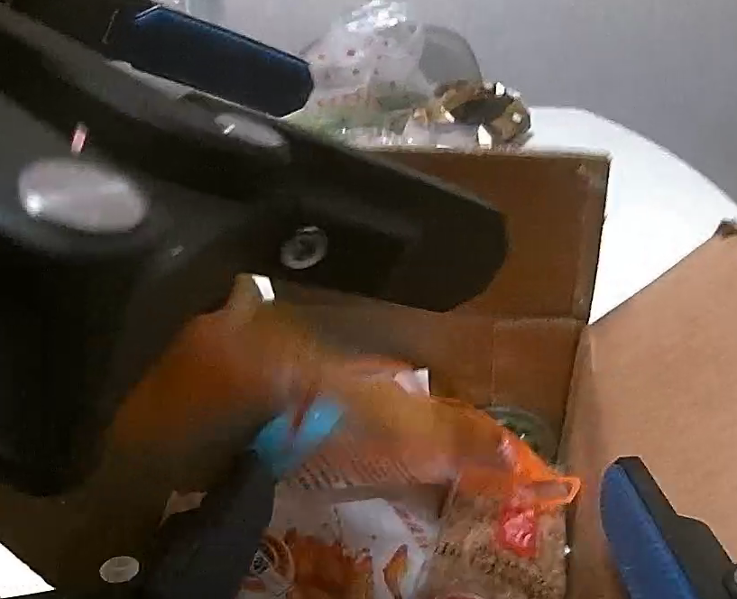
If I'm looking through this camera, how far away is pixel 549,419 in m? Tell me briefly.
Roughly 0.208 m from the viewpoint.

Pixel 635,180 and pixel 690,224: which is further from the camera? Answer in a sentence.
Pixel 635,180 is further.

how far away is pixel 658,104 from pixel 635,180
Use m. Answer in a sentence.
My estimate is 0.701 m.

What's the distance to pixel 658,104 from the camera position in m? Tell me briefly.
Estimated at 1.018 m.

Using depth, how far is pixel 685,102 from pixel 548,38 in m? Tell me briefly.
~0.328 m

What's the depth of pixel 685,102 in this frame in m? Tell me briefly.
0.998 m from the camera.

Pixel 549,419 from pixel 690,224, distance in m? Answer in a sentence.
I get 0.311 m.

